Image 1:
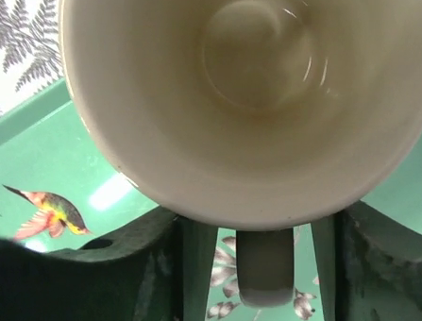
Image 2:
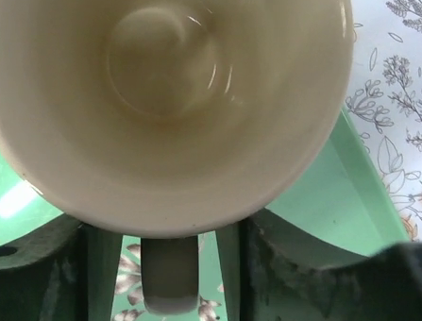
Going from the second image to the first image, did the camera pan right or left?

left

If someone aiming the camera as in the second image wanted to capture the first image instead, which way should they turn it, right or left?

left

